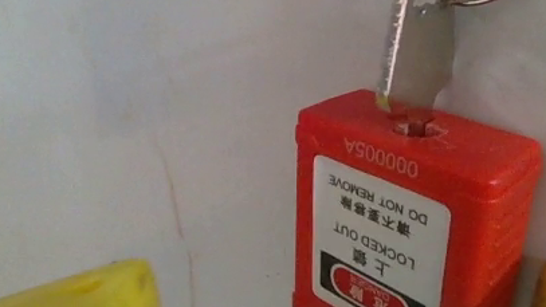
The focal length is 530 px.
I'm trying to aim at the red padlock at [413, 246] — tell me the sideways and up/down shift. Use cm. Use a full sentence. To line the gripper up with the red padlock at [413, 246], it should move 1.0 centimeters right and 1.4 centimeters up.
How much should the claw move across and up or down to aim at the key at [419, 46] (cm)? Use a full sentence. You point straight at the key at [419, 46] after moving 1.1 centimeters right and 4.1 centimeters up.
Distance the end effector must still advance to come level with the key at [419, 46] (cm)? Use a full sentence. Along the tool axis, the key at [419, 46] sits beyond the tool tip by 1.1 centimeters.
